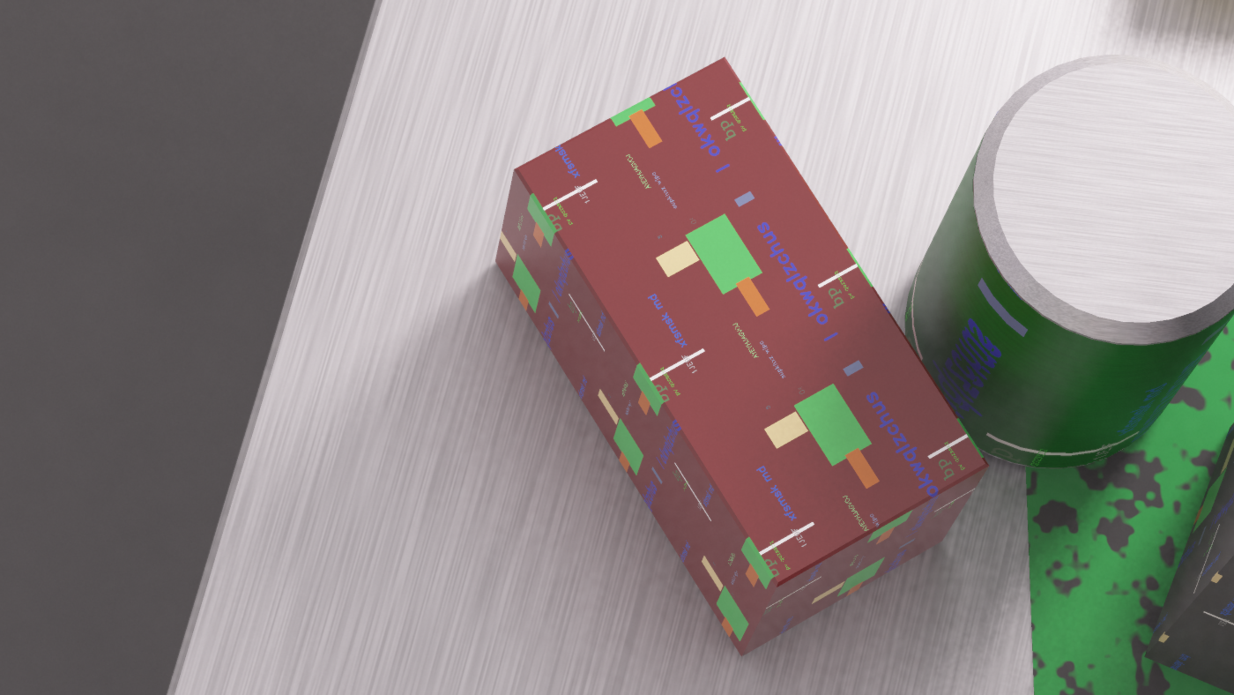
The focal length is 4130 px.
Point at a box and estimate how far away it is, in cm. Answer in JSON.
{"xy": [734, 354], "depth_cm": 100.6}
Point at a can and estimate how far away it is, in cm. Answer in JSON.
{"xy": [1081, 261], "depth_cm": 97.8}
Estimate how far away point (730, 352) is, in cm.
100.6
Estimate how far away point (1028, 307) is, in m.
0.98
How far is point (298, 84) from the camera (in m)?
1.92
